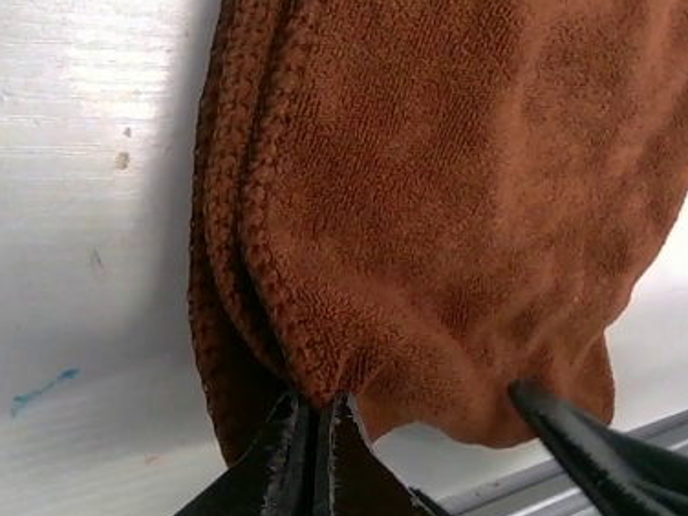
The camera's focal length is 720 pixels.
> How far is the surface at [260, 167] from me, looking through this camera? Answer in centimetres.
14.1 cm
> Roughly how far is the surface at [231, 103] from the surface at [114, 425] in the actual scene? Answer in centimetres.
8.2 cm
> How far does the camera sit from the surface at [114, 425]? Answer in centimetres.
16.6 cm
> Please tell me the depth of the surface at [123, 96] as seen from the camera. Answer in centimetres.
13.4 cm
> Calculate the distance from the surface at [260, 167] to the surface at [502, 21]. Answer in centimetres.
6.1 cm
